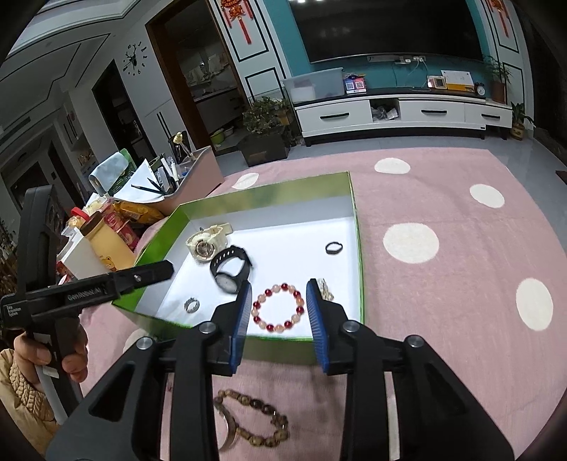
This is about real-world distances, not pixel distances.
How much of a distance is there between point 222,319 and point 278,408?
13.0 cm

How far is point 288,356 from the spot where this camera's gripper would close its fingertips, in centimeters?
6.4

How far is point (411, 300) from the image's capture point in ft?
0.588

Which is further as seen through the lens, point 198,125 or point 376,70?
point 198,125

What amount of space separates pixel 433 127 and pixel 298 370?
1918 millimetres

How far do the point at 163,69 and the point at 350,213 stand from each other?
280.1 cm

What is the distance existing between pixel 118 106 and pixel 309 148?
143.38 inches

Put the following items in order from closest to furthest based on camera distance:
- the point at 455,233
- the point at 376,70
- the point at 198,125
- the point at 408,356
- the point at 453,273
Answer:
1. the point at 408,356
2. the point at 453,273
3. the point at 455,233
4. the point at 376,70
5. the point at 198,125

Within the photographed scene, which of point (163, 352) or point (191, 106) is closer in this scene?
point (163, 352)

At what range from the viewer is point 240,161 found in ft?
6.653

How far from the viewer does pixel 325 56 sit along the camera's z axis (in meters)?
1.377

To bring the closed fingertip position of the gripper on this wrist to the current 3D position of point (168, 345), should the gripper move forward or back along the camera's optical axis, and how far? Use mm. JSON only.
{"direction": "back", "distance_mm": 58}

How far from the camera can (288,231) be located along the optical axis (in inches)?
12.39

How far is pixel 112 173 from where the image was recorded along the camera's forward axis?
503mm

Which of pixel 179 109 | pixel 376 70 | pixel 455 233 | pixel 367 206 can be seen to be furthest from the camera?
pixel 179 109

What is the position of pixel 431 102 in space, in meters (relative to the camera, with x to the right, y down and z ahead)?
(1.149, -0.974, 1.150)

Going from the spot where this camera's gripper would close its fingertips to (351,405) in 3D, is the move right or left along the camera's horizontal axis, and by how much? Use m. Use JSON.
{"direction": "right", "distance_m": 0.019}

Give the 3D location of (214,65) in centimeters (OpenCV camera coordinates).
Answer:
(-121.3, -302.0, 302.8)

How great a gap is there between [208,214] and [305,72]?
1.883m

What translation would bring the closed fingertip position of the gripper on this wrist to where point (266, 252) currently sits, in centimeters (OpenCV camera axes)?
(-2.0, -0.7, 16.8)

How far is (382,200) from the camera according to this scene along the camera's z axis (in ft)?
1.002

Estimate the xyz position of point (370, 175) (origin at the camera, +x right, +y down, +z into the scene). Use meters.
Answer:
(0.164, -0.101, 0.366)

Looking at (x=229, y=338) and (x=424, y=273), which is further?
(x=424, y=273)

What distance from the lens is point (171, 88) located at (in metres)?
1.951

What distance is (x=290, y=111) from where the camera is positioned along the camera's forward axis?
5.742 feet

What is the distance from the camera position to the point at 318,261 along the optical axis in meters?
0.256

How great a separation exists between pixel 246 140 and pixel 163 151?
1664 mm
